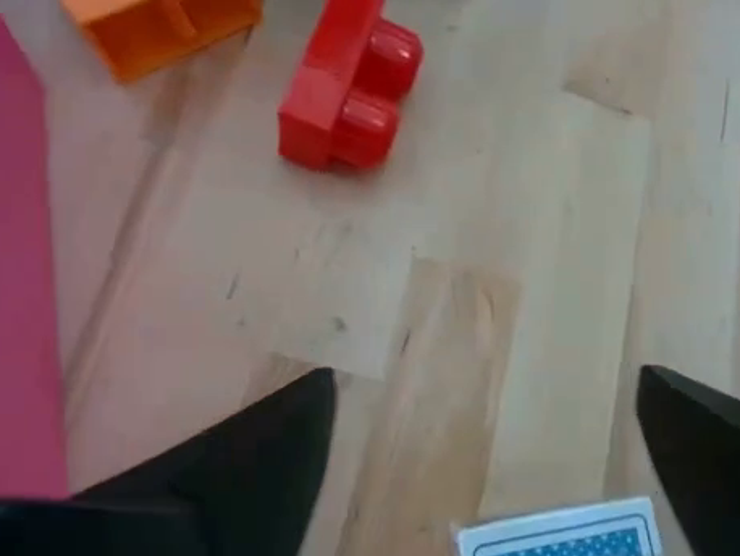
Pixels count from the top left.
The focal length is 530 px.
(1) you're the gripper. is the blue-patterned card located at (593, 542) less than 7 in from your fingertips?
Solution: yes
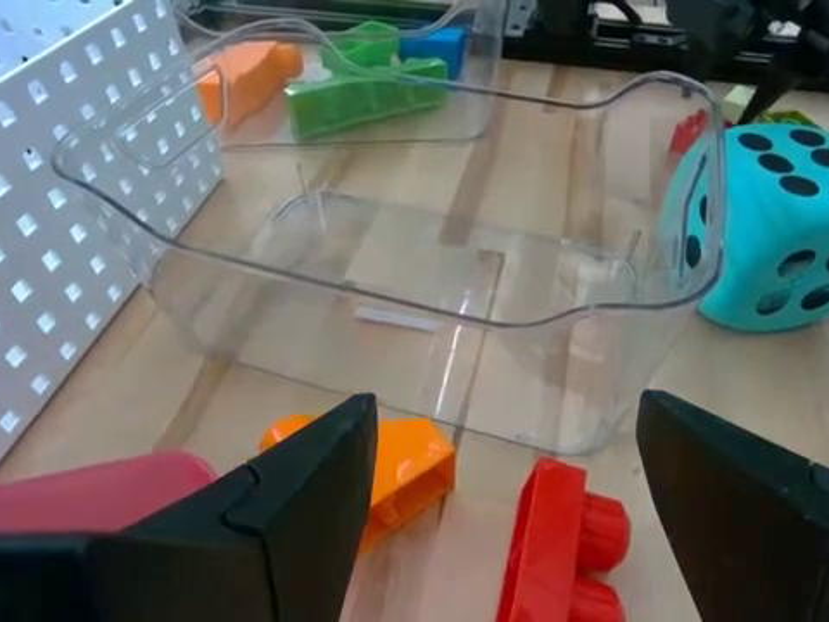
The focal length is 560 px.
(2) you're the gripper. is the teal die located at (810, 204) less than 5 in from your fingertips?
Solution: no
